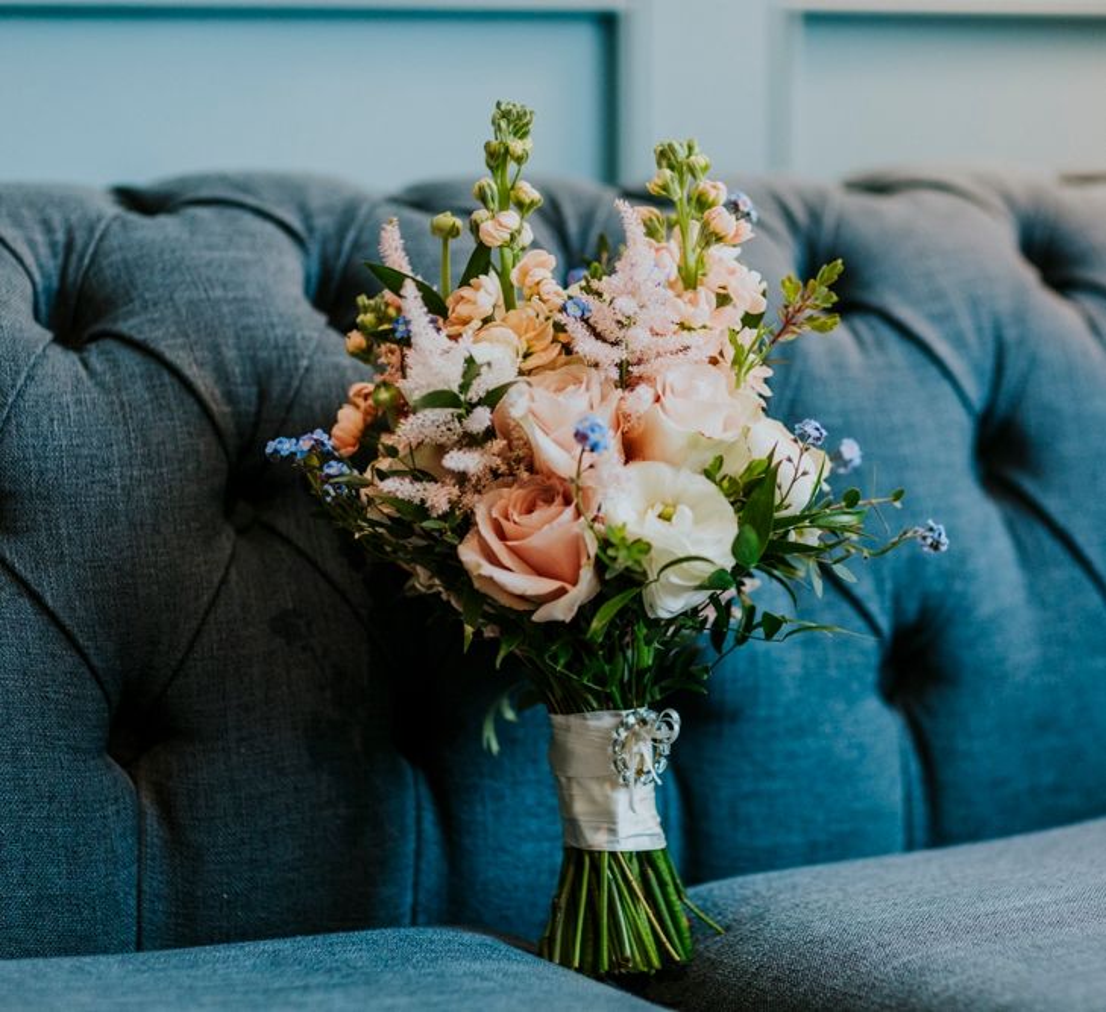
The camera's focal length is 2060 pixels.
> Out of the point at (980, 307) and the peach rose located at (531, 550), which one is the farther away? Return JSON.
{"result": "point at (980, 307)"}
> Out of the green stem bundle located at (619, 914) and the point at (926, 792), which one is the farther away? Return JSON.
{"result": "point at (926, 792)"}
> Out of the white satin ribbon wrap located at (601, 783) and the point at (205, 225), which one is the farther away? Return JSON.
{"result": "point at (205, 225)"}
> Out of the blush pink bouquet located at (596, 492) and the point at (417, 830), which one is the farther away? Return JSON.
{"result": "point at (417, 830)"}
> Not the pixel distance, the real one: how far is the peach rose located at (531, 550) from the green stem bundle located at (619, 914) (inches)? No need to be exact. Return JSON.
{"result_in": 8}
